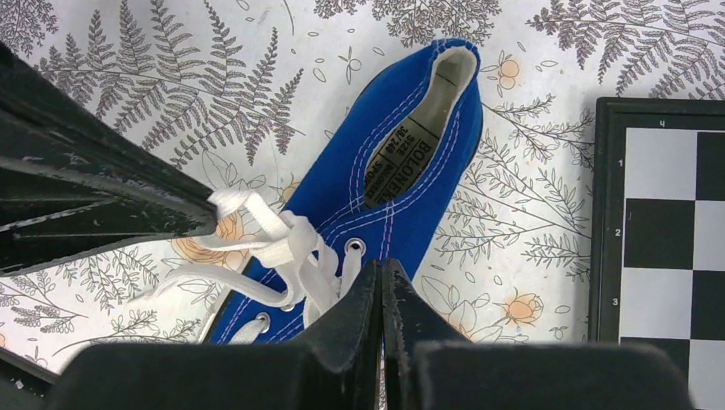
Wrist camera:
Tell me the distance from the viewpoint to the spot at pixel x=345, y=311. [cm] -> about 9.7 cm
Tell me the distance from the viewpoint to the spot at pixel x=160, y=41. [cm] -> about 25.3 cm
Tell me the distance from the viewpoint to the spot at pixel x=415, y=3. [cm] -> about 24.3 cm
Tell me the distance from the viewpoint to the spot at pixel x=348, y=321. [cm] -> about 9.0 cm
